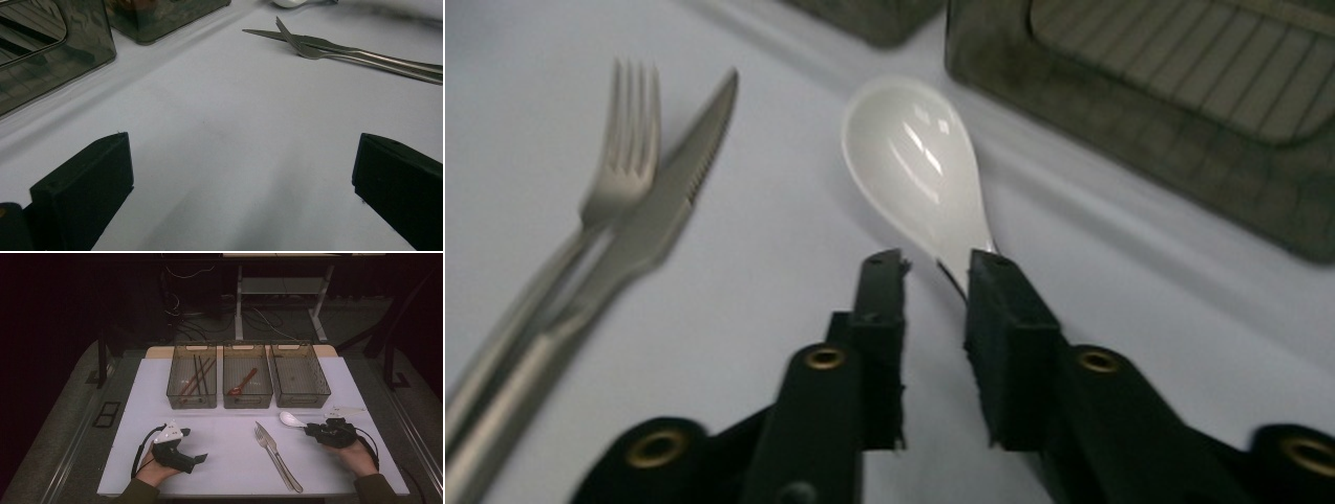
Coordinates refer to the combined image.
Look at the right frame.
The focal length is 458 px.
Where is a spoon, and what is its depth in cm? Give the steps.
Position in the image: (917, 158)
Edges: (876, 209), (976, 159)
Size in the image = sqrt((976 - 876)^2 + (209 - 159)^2) = 112 px
True size ≈ 3.7 cm
Distance = focal length * true size / size in the image = 458 * 3.7 / 112 = 15.1 cm
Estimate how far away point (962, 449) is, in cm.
11.8
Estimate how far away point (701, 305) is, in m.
0.145
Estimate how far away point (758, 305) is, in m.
0.143
